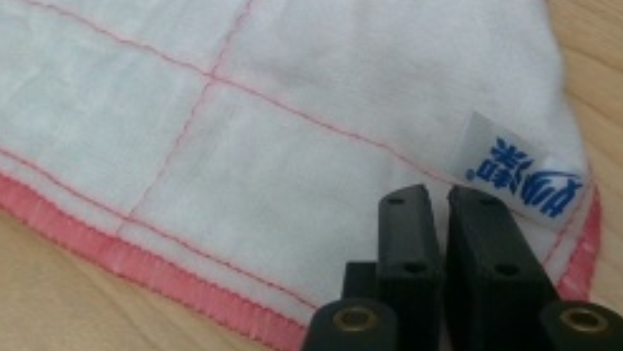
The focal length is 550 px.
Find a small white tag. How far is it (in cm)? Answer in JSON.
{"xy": [500, 165], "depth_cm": 10.4}
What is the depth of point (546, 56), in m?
0.12
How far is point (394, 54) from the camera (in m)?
0.12
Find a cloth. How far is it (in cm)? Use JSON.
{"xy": [180, 77], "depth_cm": 12.0}
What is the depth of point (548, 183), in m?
0.10
